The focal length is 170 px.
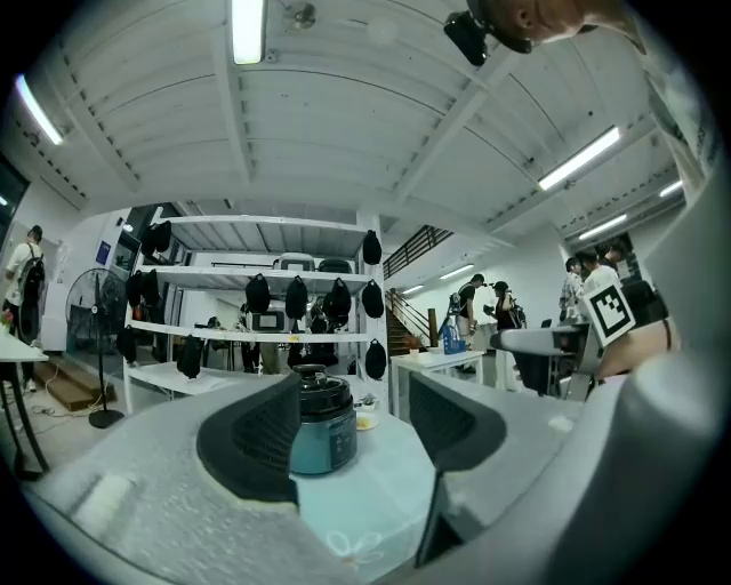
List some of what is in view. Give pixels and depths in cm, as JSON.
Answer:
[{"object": "pressure cooker", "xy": [328, 434], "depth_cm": 33.7}]

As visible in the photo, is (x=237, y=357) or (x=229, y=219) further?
(x=237, y=357)

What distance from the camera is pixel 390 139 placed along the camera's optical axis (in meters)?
1.478

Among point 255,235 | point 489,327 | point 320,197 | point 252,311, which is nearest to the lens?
point 252,311

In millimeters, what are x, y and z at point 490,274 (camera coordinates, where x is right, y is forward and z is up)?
(3413, 3919, 399)

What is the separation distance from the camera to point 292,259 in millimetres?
1336

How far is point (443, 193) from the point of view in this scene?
7.331 ft

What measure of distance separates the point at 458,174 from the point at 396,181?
83.2 cm

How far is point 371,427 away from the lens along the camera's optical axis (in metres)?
0.583

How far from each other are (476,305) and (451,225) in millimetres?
2789

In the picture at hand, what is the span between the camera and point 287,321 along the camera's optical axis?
3.991 ft

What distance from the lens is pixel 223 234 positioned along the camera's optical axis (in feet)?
4.146

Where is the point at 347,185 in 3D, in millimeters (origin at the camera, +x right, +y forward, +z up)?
(-175, 2104, 1398)

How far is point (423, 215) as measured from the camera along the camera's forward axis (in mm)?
2388

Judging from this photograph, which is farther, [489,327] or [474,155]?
[489,327]

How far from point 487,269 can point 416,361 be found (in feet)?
13.242

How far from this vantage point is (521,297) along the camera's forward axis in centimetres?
311.1

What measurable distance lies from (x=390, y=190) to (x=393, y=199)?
5.68 inches
